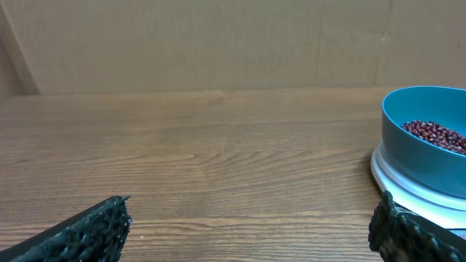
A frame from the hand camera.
<question>Can you see if the bowl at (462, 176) is left of the fingertips?
A. No
B. Yes</question>
<answer>A</answer>
<question>fingertips to the bowl, forward component along the tool axis only?
A. 0.186 meters
B. 0.118 meters</question>
<answer>B</answer>
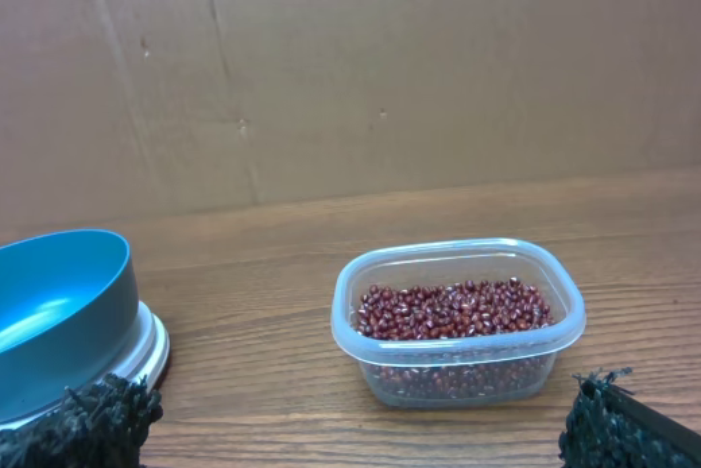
<question>Can you see if the blue bowl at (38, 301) is left of the fingertips?
A. No
B. Yes</question>
<answer>B</answer>
<question>fingertips to the white scale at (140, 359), forward component along the tool axis only?
A. 0.190 meters
B. 0.470 meters
C. 0.299 meters
D. 0.121 meters</question>
<answer>A</answer>
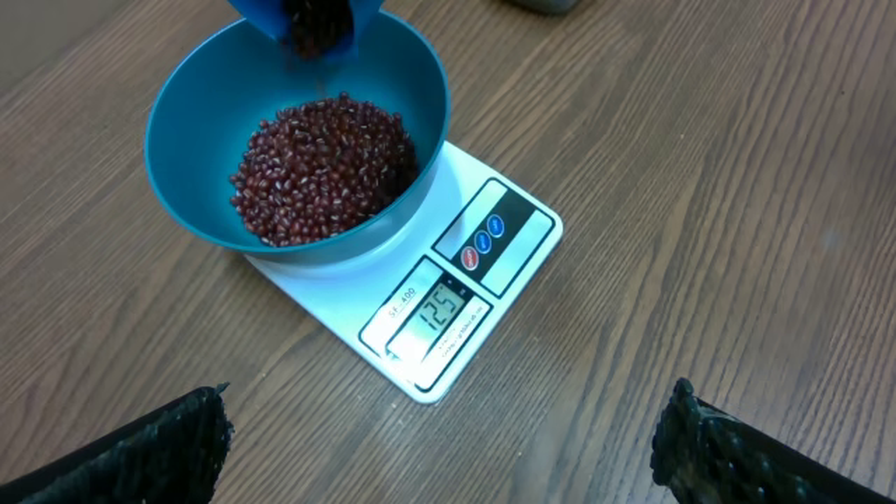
<question>Can you see if the blue bowl at (238, 81) is left of the fingertips?
A. No
B. Yes</question>
<answer>B</answer>
<question>fingertips to the blue bowl at (238, 81), forward component along the tool axis only?
A. 0.464 meters
B. 0.121 meters
C. 0.237 meters
D. 0.061 meters</question>
<answer>C</answer>
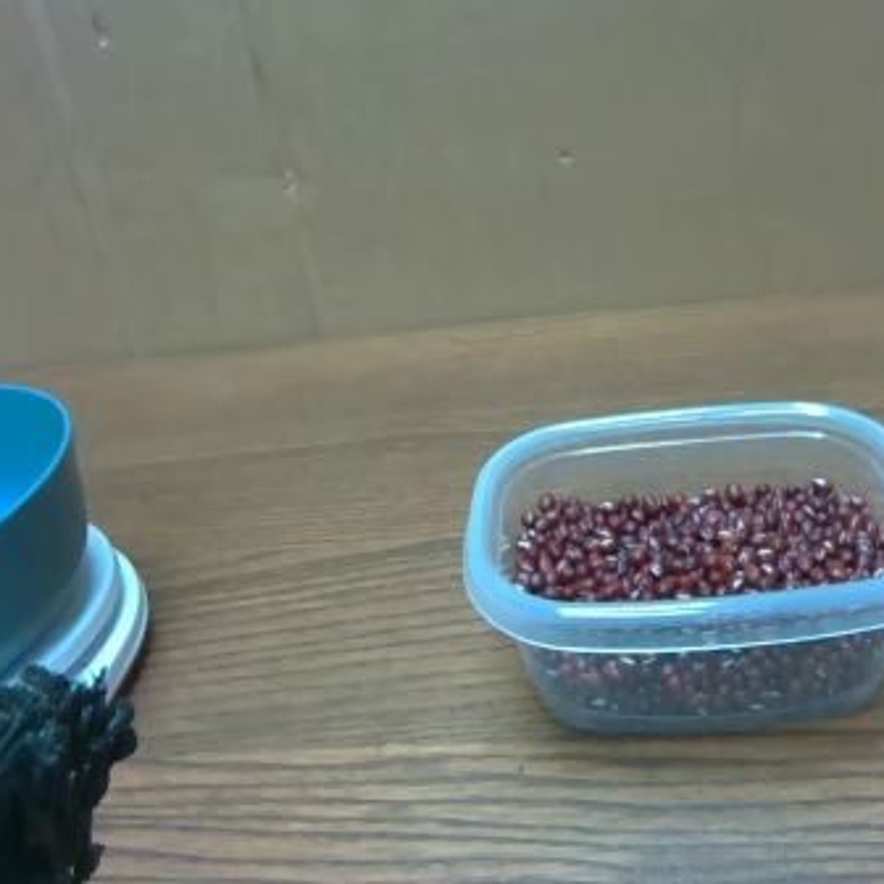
<question>Can you see if the white scale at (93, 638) is left of the fingertips?
A. No
B. Yes</question>
<answer>B</answer>
<question>fingertips to the white scale, forward component along the tool axis only?
A. 0.429 meters
B. 0.286 meters
C. 0.190 meters</question>
<answer>C</answer>
